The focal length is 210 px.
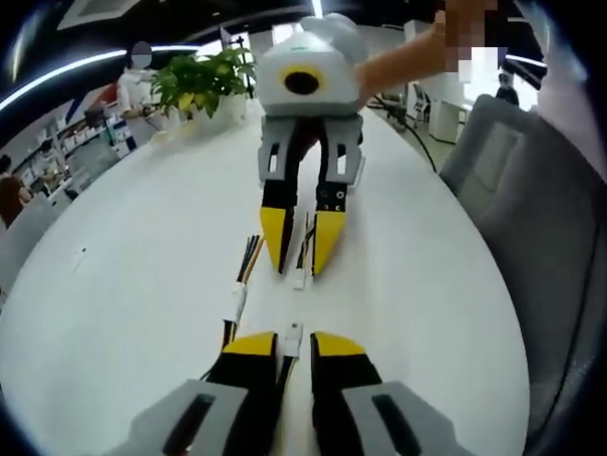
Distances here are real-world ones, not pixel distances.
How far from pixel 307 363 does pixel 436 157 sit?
3.011m

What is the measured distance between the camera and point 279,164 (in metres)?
0.165

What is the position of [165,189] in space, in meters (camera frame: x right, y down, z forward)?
(-0.265, -0.076, 0.340)

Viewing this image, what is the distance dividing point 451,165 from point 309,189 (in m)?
0.240

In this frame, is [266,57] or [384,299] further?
[384,299]

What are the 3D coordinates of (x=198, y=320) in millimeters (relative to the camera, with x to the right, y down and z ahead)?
(-83, 73, 141)

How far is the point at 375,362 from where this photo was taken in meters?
0.110

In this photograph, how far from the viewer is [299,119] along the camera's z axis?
0.163 m

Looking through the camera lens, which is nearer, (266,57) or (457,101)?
(266,57)

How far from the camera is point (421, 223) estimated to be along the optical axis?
0.207 meters

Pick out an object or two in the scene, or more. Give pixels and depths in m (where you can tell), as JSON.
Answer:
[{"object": "white bench", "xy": [128, 276], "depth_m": 0.178}, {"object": "loose joined cable", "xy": [238, 291]}, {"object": "white plug", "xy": [294, 338], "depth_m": 0.129}]

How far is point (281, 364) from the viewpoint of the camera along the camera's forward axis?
0.115 metres

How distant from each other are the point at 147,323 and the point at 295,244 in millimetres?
159

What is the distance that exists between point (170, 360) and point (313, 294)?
4.94 inches

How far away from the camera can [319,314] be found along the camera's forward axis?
5.61 inches

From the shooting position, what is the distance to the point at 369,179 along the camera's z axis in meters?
0.287

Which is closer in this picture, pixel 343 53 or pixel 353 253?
pixel 343 53

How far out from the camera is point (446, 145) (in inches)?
108.36
